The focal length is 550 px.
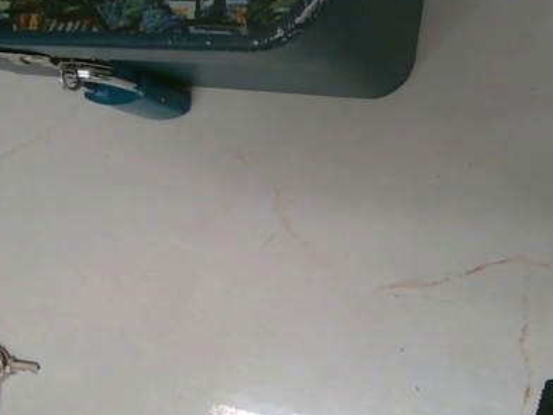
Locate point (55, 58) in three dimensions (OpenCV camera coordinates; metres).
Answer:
(-0.053, -0.036, 0.130)

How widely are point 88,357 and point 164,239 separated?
6.0 cm

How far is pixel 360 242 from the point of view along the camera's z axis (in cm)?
16.4

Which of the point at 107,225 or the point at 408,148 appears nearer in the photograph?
the point at 408,148

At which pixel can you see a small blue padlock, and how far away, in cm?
(137, 95), 15.7 cm

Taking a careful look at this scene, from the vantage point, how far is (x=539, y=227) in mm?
144

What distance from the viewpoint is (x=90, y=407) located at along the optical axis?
21.1 cm

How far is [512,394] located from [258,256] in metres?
0.082

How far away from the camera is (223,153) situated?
0.600ft

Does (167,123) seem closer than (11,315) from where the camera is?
Yes

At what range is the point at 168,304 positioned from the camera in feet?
0.635

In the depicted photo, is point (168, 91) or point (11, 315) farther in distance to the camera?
point (11, 315)

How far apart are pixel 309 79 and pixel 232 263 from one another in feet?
0.245

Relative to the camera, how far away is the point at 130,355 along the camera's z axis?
7.93 inches

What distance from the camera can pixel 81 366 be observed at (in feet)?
0.696

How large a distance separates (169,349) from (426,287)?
0.092m

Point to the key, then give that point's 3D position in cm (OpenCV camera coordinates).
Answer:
[4,362], at (-11.6, 6.6, 23.1)

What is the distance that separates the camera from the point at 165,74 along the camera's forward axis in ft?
0.498

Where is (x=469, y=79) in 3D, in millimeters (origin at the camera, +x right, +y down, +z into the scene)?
(52, -34, 150)
